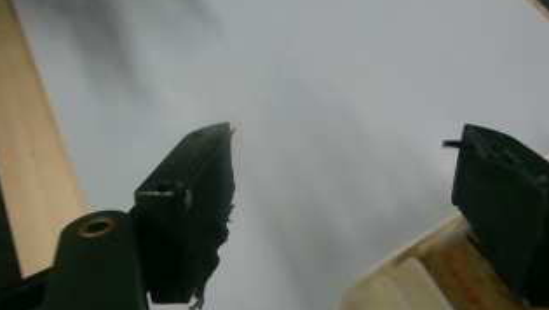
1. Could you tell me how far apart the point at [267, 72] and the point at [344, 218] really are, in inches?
5.9 inches
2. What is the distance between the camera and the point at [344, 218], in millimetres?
291 millimetres
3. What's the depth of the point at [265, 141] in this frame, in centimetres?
31.6 centimetres
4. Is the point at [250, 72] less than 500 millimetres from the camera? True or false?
true
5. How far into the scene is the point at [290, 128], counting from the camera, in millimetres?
322 millimetres
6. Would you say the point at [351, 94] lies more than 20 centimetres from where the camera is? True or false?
true
